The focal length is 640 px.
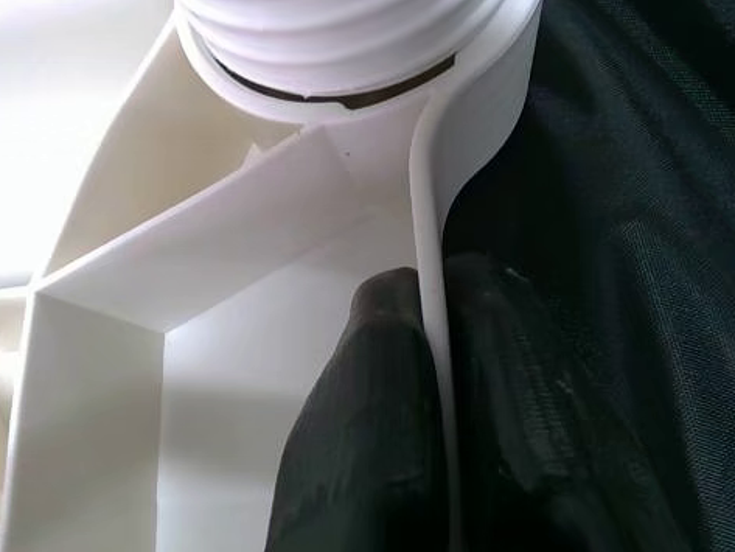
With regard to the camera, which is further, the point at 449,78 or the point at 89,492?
the point at 89,492

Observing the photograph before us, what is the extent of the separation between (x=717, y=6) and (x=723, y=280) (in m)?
0.052

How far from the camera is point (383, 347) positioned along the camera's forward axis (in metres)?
0.068

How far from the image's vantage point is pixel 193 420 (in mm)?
132

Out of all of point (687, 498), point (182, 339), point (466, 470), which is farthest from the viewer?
point (182, 339)

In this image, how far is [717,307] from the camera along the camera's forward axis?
107 mm

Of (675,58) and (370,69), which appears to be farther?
(675,58)

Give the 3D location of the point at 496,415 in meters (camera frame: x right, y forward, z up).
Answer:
(0.013, 0.063, -0.014)

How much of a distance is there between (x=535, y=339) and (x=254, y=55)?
0.167 feet

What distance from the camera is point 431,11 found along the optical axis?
7.6 cm

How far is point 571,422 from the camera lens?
5.9 centimetres

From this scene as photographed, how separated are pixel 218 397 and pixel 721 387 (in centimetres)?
9.3

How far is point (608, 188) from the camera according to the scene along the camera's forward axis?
4.40 inches

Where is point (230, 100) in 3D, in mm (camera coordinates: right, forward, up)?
(-21, 95, 27)

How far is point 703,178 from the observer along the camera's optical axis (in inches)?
4.44

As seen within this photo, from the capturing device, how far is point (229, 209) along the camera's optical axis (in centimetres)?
10.6

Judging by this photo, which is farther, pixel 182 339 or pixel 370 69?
pixel 182 339

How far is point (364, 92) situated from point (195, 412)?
0.256 ft

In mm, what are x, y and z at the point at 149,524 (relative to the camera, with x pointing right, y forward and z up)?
(-43, 129, -49)

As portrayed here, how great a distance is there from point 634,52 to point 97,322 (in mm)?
116

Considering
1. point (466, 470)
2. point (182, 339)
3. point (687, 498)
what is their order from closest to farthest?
point (466, 470) < point (687, 498) < point (182, 339)

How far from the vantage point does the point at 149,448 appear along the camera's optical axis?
0.132 metres
